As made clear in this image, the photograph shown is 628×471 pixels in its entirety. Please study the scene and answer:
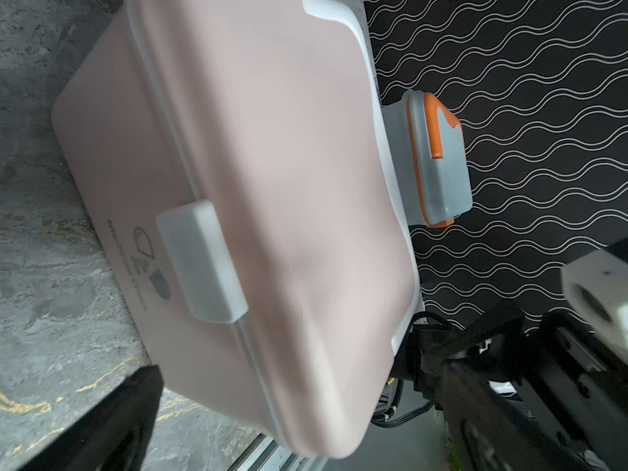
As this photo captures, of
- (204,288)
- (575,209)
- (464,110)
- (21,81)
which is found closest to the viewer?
(204,288)

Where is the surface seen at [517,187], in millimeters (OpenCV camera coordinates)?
(392, -89, 587)

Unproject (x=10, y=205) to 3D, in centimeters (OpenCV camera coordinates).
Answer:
(-17.0, -1.6, 16.0)

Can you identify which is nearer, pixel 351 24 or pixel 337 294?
pixel 337 294

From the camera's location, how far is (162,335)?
18.2 cm

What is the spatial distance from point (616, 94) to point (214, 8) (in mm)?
668

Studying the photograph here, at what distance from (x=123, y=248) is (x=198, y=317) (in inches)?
3.09

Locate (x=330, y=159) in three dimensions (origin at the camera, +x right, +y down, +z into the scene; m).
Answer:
(0.008, -0.036, 0.149)

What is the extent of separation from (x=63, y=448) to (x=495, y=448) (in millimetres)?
99

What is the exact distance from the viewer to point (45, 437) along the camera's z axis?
0.552 ft

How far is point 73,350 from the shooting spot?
180mm

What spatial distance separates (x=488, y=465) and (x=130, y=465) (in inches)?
3.80

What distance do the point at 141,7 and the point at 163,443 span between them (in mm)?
252

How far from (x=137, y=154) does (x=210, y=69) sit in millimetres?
54

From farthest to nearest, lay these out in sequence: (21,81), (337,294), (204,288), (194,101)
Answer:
(21,81) → (337,294) → (204,288) → (194,101)

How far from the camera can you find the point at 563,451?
0.066 metres

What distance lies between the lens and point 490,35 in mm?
567

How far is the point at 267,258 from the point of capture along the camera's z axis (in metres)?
0.114

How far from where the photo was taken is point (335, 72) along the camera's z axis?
16.1 centimetres

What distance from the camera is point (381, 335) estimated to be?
177mm

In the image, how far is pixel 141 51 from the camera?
99mm

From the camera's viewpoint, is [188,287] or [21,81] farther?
[21,81]

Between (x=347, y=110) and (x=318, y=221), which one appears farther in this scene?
(x=347, y=110)
